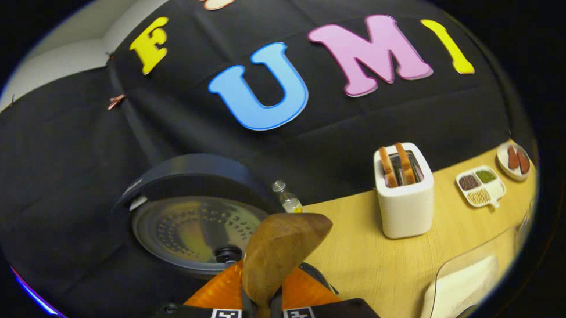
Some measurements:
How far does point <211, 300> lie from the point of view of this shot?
About 6.2cm

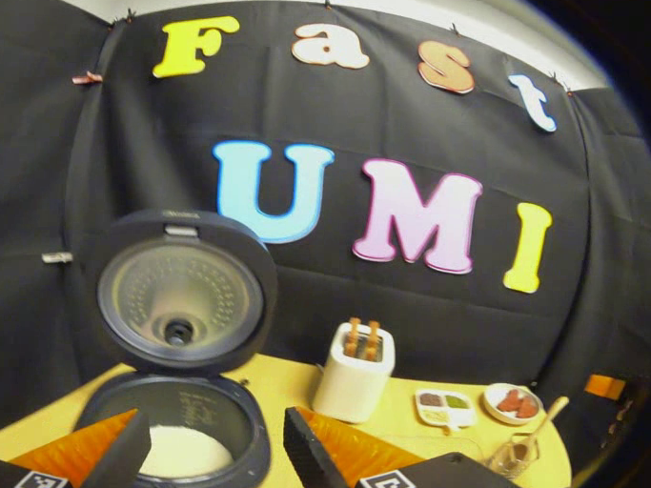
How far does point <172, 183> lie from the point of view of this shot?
About 76.8cm

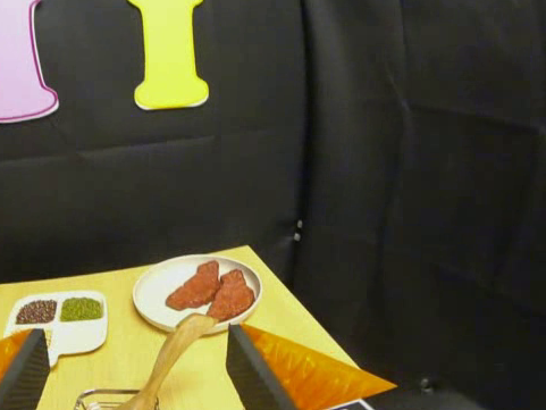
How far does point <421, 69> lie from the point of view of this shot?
About 69.1cm

